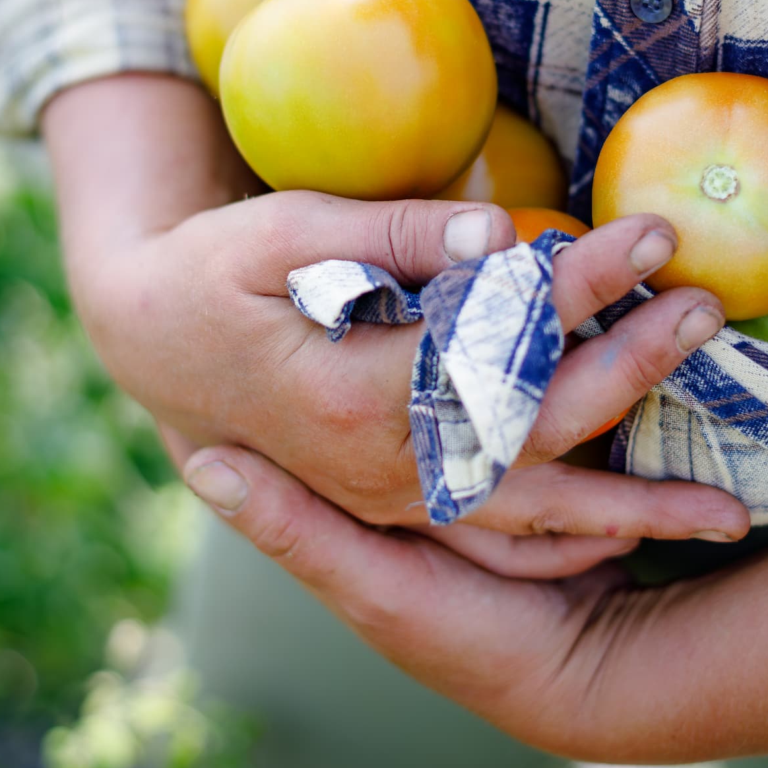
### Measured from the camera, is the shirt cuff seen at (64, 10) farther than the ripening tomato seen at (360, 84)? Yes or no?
yes

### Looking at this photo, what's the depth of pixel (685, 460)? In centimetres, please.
roughly 37.4 cm

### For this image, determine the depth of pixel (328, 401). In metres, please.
roughly 0.357 m

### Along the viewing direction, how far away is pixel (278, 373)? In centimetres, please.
roughly 36.3 cm

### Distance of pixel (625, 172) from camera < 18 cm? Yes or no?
no

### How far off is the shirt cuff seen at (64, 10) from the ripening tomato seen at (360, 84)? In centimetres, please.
roughly 15.3 cm

